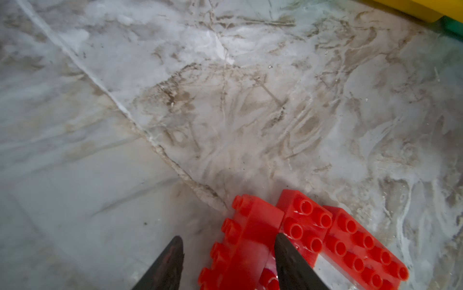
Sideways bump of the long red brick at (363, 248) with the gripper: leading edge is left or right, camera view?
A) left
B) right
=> B
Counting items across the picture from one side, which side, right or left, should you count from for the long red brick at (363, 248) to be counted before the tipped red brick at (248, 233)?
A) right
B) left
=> A
